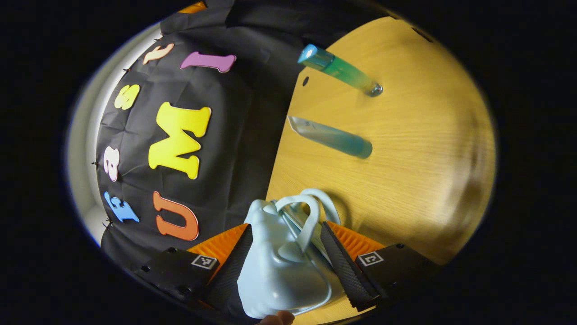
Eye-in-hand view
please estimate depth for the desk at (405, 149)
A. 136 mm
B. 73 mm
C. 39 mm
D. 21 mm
A.
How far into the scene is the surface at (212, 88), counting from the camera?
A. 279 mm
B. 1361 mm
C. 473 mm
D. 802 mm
C.
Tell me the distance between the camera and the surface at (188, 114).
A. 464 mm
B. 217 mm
A.
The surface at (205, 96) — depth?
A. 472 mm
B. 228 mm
A.
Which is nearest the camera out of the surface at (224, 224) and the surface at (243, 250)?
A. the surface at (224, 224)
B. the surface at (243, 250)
B.
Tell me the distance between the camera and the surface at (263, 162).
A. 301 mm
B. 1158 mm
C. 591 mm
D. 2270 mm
C.
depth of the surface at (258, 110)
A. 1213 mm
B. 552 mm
B.
